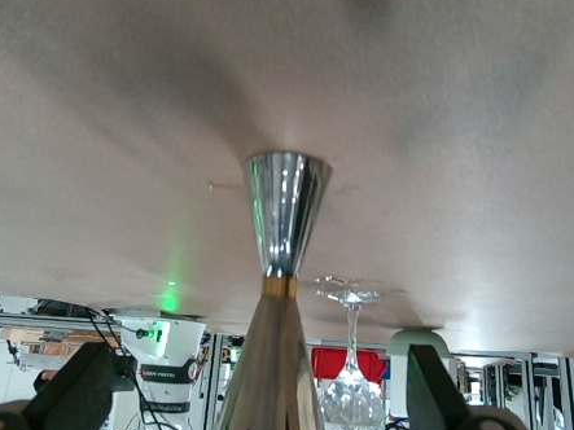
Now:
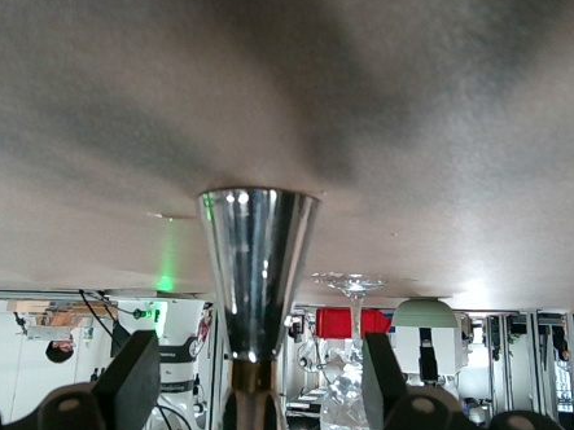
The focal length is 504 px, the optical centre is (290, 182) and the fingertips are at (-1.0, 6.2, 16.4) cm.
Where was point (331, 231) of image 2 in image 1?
[339, 207]
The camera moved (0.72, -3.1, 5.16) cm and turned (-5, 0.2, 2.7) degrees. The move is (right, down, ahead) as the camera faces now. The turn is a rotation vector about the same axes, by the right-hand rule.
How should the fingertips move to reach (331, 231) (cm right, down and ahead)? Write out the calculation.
Match in image 1: (339, 207)
Lens distortion: small
Without the rotation = (339, 207) rotated by (5, -0.2, -2.7) degrees = (337, 161)
Shift in y = 161 − 231 = -70 px
Pixels from centre = 161 − 182 = -21 px
Depth = (focal length × move down − pixels from centre × move ahead) / shift = (504 × (-3.1) − (-21) × 5.16) / (-70) = (-1562.4 − (-108.36)) / (-70) = -1454.04 / (-70) = 20.8 cm
Right of the camera = (x − centre x) × depth / focal length = (331 − 290) × 20.8 / 504 = 1.7 cm
Down from the camera = (y − centre y) × depth / focal length = (231 − 182) × 20.8 / 504 = 2.0 cm
Offset = (right, down, depth) − fingertips = (1.7, 2.0, 20.8) − (-1.0, 6.2, 16.4) = (2.7, -4.2, 4.4) cm
Between the fingers? no
